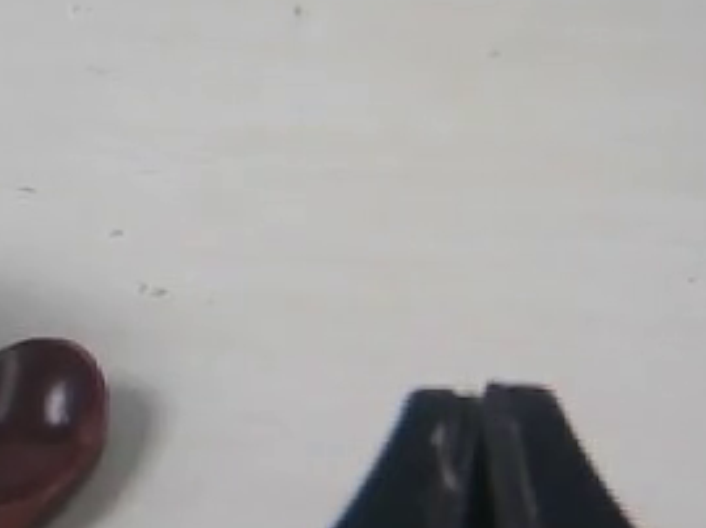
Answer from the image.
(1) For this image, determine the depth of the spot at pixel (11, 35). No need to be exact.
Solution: 51 centimeters
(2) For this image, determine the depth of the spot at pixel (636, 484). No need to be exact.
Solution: 33 centimeters
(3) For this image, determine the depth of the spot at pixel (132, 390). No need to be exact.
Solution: 36 centimeters
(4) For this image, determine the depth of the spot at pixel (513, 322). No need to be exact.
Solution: 38 centimeters
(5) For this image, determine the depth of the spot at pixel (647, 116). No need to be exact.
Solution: 46 centimeters
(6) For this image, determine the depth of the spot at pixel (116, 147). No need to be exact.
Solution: 45 centimeters
